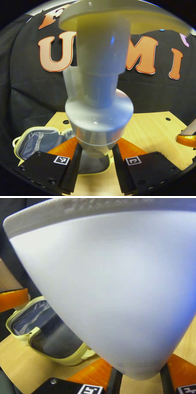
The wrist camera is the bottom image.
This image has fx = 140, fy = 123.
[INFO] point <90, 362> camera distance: 409 mm
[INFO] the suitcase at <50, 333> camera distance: 549 mm
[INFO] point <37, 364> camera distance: 490 mm
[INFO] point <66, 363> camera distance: 399 mm
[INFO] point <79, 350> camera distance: 398 mm
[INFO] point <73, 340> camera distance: 498 mm
